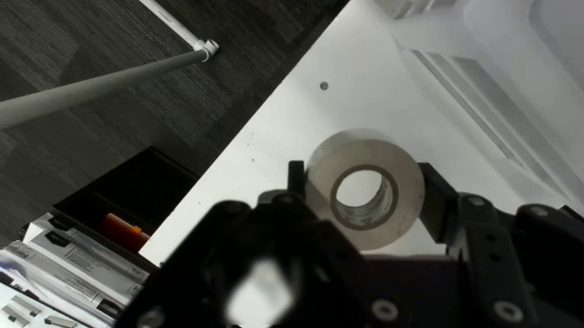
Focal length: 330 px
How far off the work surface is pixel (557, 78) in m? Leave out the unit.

0.167

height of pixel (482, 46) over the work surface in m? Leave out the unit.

0.168

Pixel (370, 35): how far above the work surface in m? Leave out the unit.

0.000

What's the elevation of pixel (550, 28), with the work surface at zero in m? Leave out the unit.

0.171

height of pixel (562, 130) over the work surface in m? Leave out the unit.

0.154

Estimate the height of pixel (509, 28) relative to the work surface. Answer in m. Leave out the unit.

0.171

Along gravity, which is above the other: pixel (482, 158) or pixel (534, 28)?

pixel (534, 28)

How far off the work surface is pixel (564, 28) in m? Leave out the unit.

0.171

